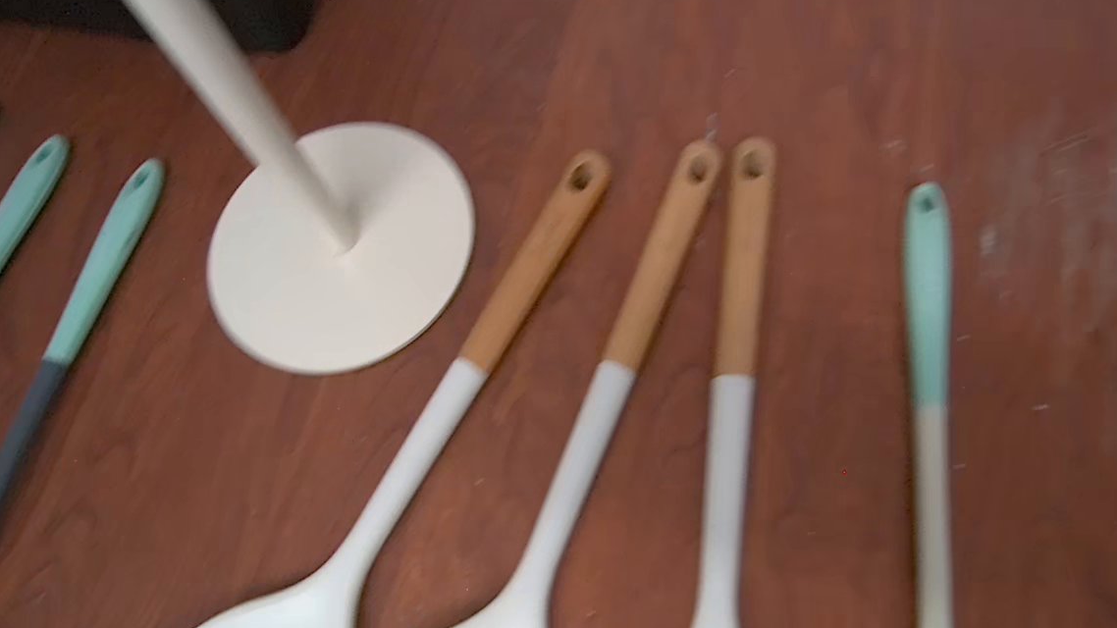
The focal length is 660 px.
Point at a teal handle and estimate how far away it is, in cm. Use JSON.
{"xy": [139, 192], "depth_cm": 35.4}
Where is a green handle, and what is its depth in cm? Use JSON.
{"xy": [41, 172], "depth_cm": 36.4}
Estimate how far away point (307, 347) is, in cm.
32.4
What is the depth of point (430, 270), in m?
0.334
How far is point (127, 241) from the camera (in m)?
0.346
